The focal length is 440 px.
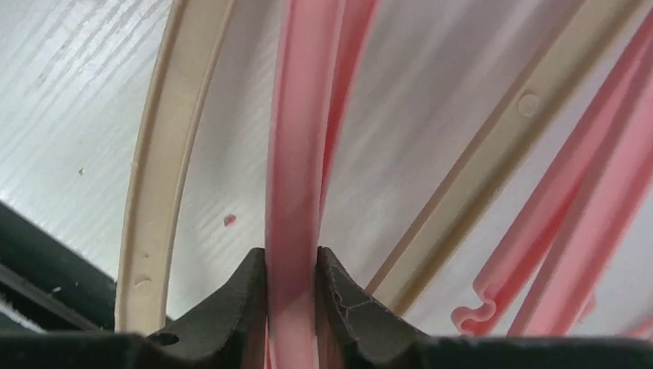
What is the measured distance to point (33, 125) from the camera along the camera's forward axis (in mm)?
157

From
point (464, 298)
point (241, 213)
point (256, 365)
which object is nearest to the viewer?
point (256, 365)

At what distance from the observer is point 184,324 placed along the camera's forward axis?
80 millimetres

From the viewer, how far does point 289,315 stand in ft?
0.42

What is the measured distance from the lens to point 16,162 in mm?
161

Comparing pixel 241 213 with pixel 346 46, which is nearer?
pixel 346 46

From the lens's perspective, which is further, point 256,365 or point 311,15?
point 311,15

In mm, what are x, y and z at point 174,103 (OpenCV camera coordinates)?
(-50, -26, 140)

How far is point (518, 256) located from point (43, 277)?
20.9cm

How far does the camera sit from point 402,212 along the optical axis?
0.620 ft

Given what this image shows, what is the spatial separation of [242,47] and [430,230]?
104 mm

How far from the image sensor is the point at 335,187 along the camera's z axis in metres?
0.18

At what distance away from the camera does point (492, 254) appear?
0.660 feet

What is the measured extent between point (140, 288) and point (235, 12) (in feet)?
0.34

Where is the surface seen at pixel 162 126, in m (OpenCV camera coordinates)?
(-0.054, -0.019, 0.140)

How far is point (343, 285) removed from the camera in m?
0.10

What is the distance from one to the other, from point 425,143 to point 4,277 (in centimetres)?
19.1

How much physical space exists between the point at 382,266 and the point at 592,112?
0.338ft

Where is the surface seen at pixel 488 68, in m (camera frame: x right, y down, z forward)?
(0.061, -0.044, 0.171)

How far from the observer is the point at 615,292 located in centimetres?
22.0

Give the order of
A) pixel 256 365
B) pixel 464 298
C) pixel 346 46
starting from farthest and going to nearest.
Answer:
1. pixel 464 298
2. pixel 346 46
3. pixel 256 365

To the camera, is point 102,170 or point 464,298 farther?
point 464,298

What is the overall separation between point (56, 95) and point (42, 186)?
0.04m
